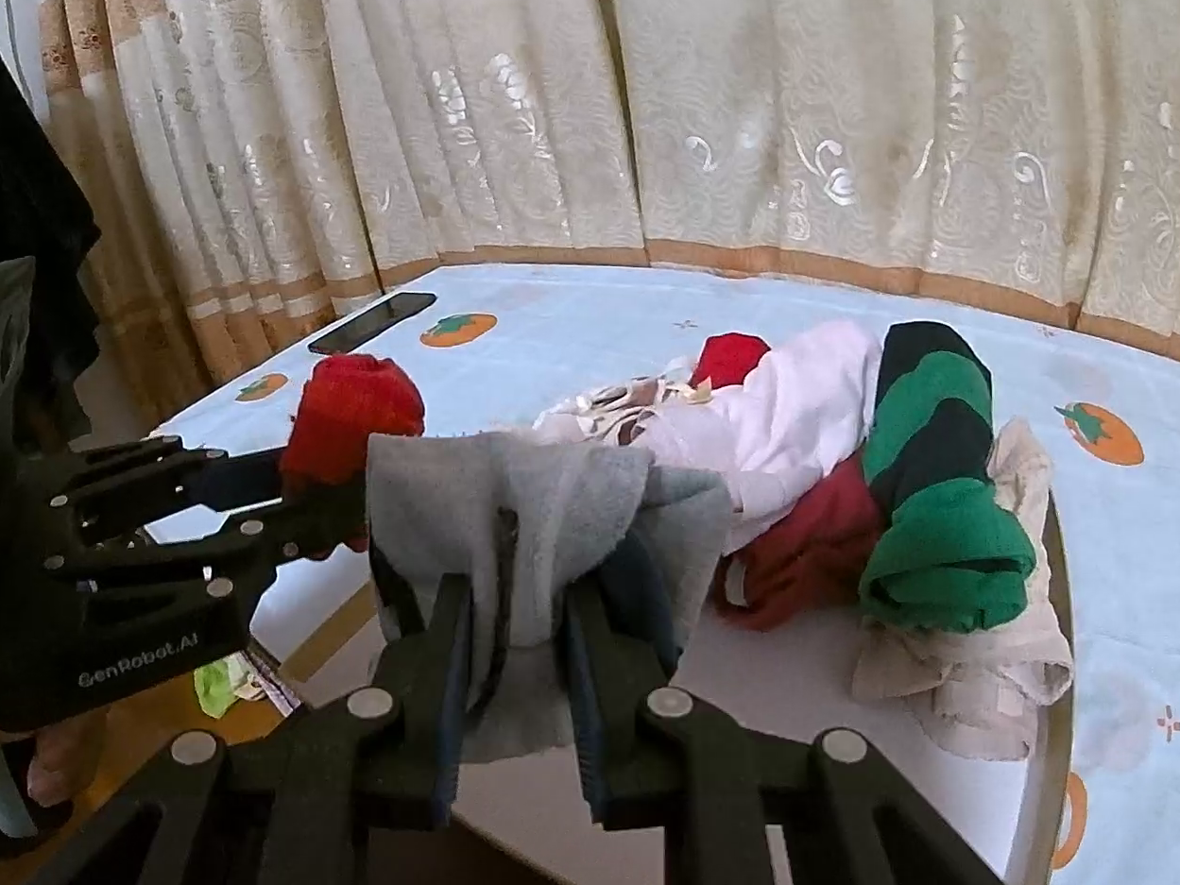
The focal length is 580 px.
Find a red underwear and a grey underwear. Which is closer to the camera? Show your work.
Red underwear: at (353, 418), depth ≈ 17.9 cm
Grey underwear: at (532, 519), depth ≈ 11.1 cm
Comparison: 11.1 < 17.9
Closer: grey underwear
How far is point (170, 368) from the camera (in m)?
1.455
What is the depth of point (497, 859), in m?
0.170
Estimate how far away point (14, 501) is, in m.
0.138
